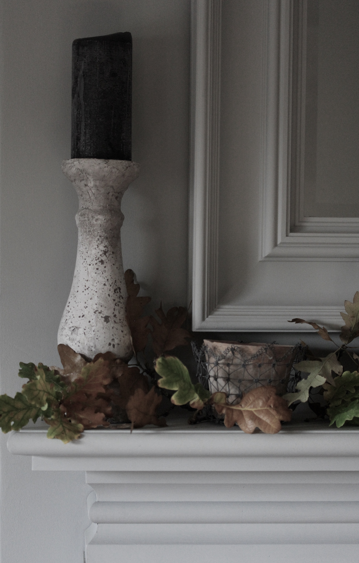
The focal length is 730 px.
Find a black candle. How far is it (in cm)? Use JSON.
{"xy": [102, 97], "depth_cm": 87.9}
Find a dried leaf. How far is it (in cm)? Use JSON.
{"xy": [136, 313], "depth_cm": 91.2}
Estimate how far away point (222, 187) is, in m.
0.944
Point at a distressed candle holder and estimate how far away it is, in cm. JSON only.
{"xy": [98, 259], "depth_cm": 89.4}
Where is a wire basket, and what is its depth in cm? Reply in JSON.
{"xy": [244, 368], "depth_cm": 84.5}
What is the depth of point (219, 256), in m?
0.945
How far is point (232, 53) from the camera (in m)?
0.941
